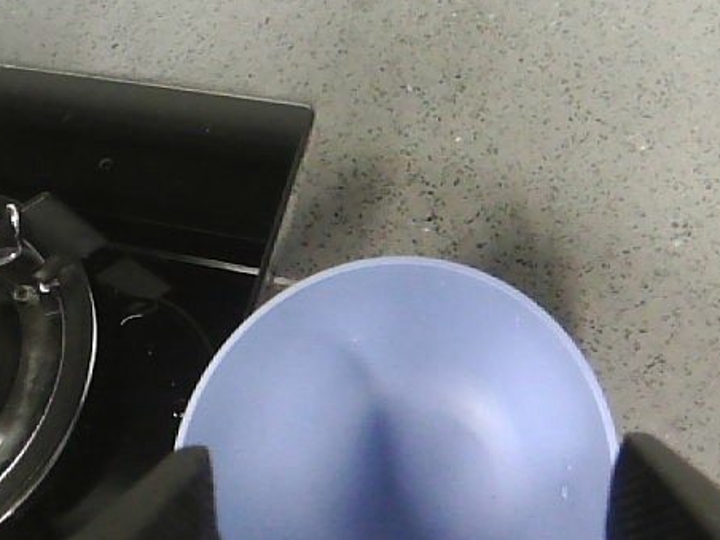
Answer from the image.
- The point at x=477, y=139 or the point at x=373, y=341, which one's closer? Tell me briefly.
- It looks like the point at x=373, y=341 is nearer.
- How far is the point at x=172, y=263 from me, looking through this camera in meters? A rough figure will do. Tell me briefly.
- About 0.38 m.
- Can you tell if the point at x=392, y=147 is more than 0.3 m away from the camera?
- yes
